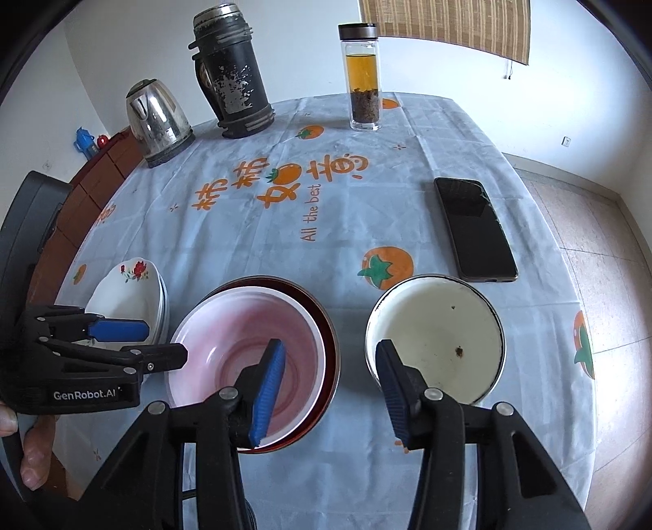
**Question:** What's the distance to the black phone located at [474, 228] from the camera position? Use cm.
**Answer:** Approximately 25.2 centimeters

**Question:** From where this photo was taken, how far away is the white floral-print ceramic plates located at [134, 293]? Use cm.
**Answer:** Approximately 25.0 centimeters

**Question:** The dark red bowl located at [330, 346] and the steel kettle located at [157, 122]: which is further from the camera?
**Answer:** The steel kettle

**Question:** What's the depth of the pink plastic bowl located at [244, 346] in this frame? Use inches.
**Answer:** Approximately 7.9 inches

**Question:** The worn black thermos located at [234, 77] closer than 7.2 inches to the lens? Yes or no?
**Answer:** No

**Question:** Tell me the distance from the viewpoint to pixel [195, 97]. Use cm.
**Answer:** Approximately 137.7 centimeters

